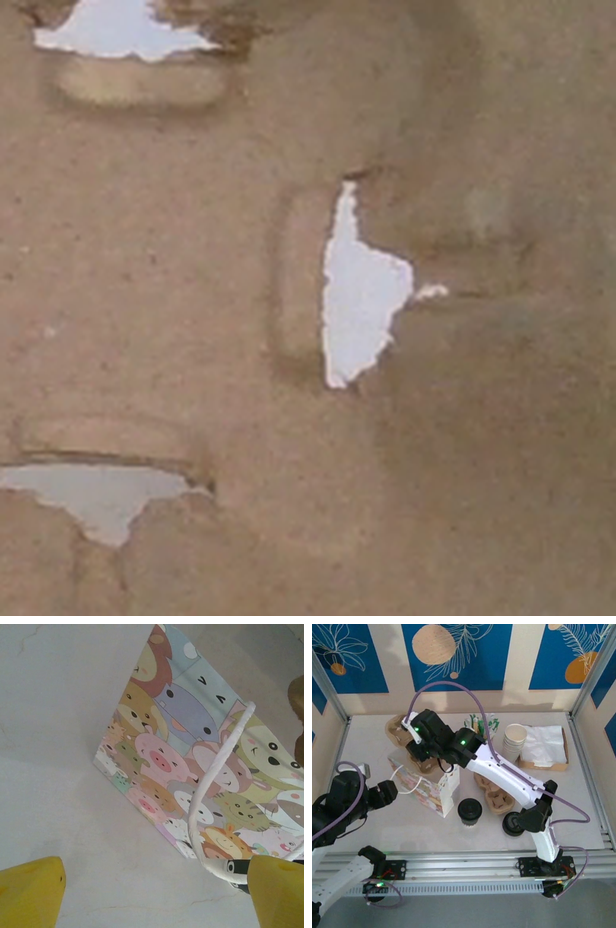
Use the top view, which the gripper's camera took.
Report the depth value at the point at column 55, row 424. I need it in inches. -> 4.6 inches
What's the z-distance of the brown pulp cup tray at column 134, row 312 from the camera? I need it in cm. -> 12.0 centimetres
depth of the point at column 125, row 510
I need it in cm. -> 11.5 centimetres
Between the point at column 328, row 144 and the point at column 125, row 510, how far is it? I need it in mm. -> 39 millimetres
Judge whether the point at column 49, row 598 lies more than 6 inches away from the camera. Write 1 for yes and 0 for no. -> 0
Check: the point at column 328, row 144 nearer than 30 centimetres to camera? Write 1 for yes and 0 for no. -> 1
